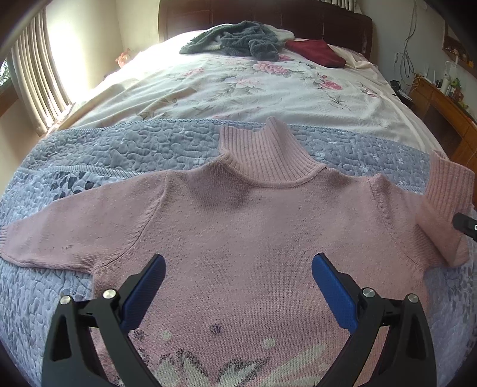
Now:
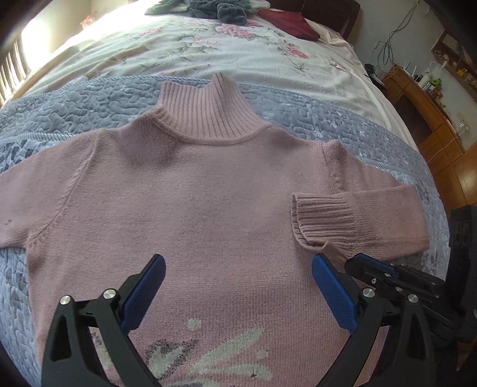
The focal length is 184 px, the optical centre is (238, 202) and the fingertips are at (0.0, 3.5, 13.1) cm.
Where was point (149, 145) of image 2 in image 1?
[221, 189]
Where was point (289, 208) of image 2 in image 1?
[347, 240]
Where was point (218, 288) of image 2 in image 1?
[291, 311]
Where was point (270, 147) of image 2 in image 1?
[326, 187]
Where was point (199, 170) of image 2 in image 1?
[269, 211]
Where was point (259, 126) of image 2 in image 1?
[316, 168]
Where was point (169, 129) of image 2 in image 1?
[239, 174]
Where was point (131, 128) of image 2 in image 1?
[203, 172]
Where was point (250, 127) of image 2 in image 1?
[308, 169]
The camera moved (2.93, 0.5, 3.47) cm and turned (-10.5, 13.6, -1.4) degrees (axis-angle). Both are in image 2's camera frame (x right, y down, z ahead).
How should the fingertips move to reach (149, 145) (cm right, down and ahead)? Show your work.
Same point in image 1: (221, 189)
Lens distortion: too large to triangulate
Depth ≈ 20.2 cm
Right of the camera ≈ -11.1 cm
Down from the camera ≈ -7.1 cm
Offset = (right, down, depth) − fingertips = (-11.1, -7.1, 20.2) − (0.0, 3.5, 13.1) = (-11.1, -10.6, 7.1) cm
Would the fingertips close on that exact spot? no
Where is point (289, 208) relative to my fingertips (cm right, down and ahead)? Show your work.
Same point in image 1: (347, 240)
Lens distortion: too large to triangulate
Depth ≈ 20.5 cm
Right of the camera ≈ 5.9 cm
Down from the camera ≈ 0.7 cm
Offset = (right, down, depth) − fingertips = (5.9, 0.7, 20.5) − (0.0, 3.5, 13.1) = (5.9, -2.8, 7.4) cm
Would the fingertips close on that exact spot? no
